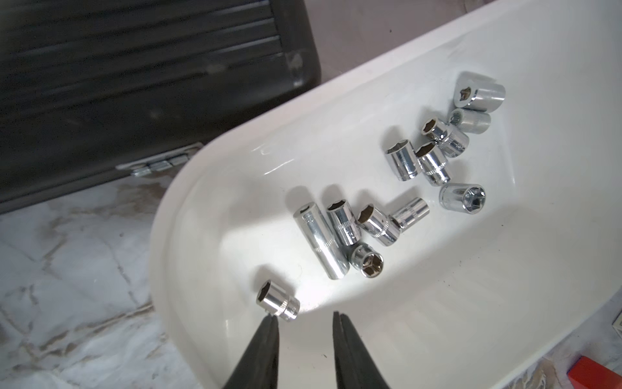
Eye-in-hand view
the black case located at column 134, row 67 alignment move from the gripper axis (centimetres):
left by 5.1 and up by 9.2
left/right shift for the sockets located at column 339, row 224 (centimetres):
right by 2.0
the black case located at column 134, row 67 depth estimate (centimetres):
6.5
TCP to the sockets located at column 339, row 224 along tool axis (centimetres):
5.5
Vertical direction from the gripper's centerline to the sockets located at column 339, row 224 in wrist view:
up
